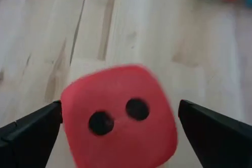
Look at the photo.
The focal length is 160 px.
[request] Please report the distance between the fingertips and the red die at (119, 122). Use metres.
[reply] The red die at (119, 122) is 0.012 metres away.
